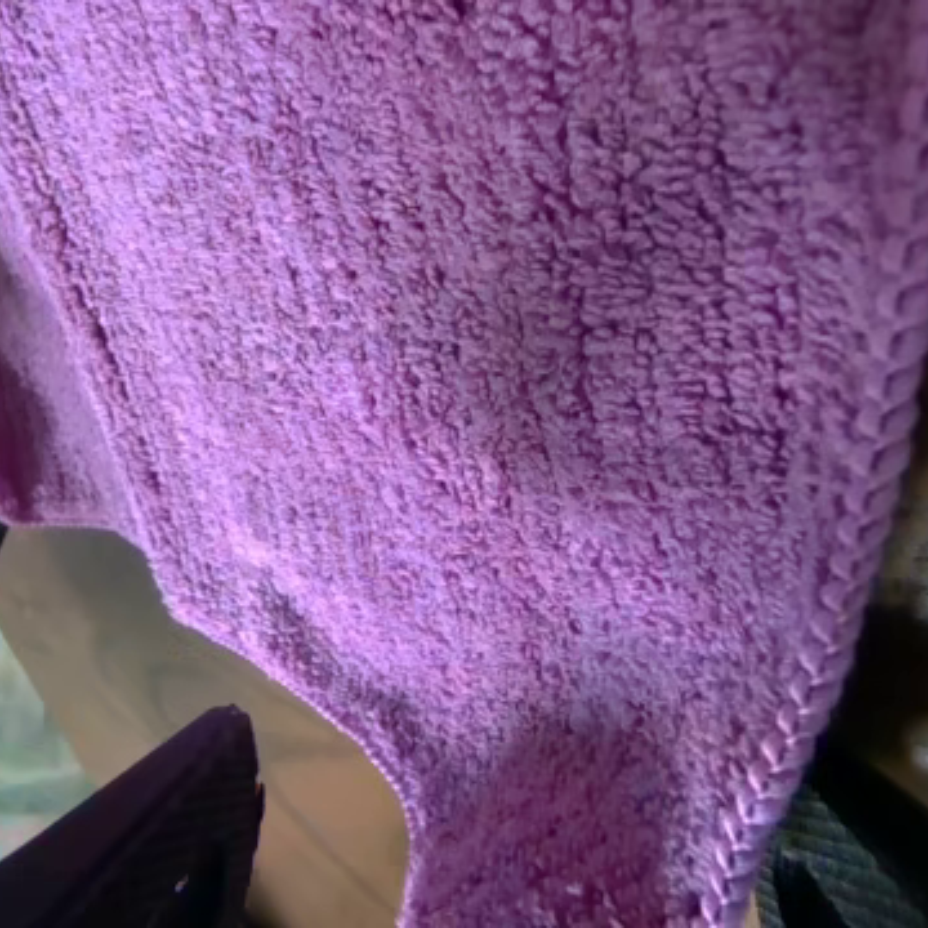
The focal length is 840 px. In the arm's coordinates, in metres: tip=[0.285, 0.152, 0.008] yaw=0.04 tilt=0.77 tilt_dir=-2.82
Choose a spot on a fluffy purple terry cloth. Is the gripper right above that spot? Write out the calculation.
Fluffy purple terry cloth: pixel (413, 295)
Where the gripper would land: (577, 683)
Error right in the picture ≈ -0.030 m
Error up in the picture ≈ 0.042 m
Picture right, in the arm's axes = (cos(yaw), sin(yaw)) = (cos(0.04), sin(0.04)) = (0.999, 0.040)
Picture up, in the arm's axes = (-sin(yaw), cos(yaw)) = (-0.040, 0.999)
Move = error right × picture right + error up × picture up = -0.030 × (0.999, 0.040) + 0.042 × (-0.040, 0.999) = (-0.032, 0.041) m
Target = tip + move = (0.285, 0.152) + (-0.032, 0.041) = (0.253, 0.193) m
Length of the move = √((-0.032)² + 0.041²) = 0.052 m
Lined up (within 0.02 m)? 0.052 ≥ 0.02, so no
